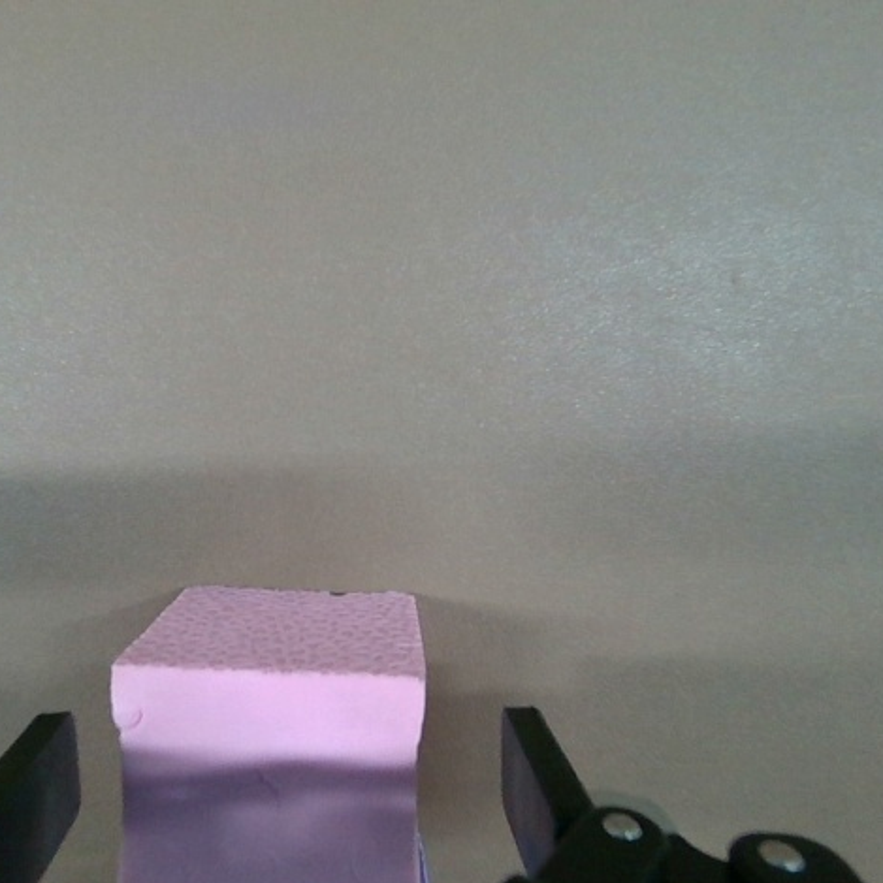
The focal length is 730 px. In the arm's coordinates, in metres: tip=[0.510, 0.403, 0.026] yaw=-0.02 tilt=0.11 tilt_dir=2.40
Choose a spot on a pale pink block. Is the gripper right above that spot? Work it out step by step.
Pale pink block: at (270, 676)
Going straight down, the gripper lands at: (291, 719)
Offset right in the picture ≈ 0.002 m
Offset up in the picture ≈ 0.024 m
Picture right, in the arm's axes = (cos(yaw), sin(yaw)) = (cos(-0.02), sin(-0.02)) = (1.000, -0.020)
Picture up, in the arm's axes = (-sin(yaw), cos(yaw)) = (0.020, 1.000)
Move = offset right × picture right + offset up × picture up = 0.002 × (1.000, -0.020) + 0.024 × (0.020, 1.000) = (0.002, 0.024) m
Goal = tip + move = (0.510, 0.403) + (0.002, 0.024) = (0.512, 0.427) m
Distance to move = √(0.002² + 0.024²) = 0.024 m
Lined up (within 0.02 m)? 0.024 ≥ 0.02, so no
